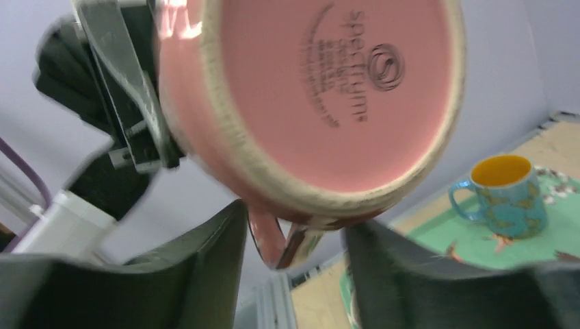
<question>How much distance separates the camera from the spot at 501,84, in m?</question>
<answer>0.650 m.</answer>
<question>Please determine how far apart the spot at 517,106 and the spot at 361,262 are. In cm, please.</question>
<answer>77.5 cm.</answer>
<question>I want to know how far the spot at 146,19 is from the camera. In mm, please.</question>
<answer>176 mm.</answer>
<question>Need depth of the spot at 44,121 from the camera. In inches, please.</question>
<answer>21.3 in.</answer>
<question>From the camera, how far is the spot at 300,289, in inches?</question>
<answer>26.5 in.</answer>
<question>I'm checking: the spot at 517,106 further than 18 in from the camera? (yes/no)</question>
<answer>Yes.</answer>
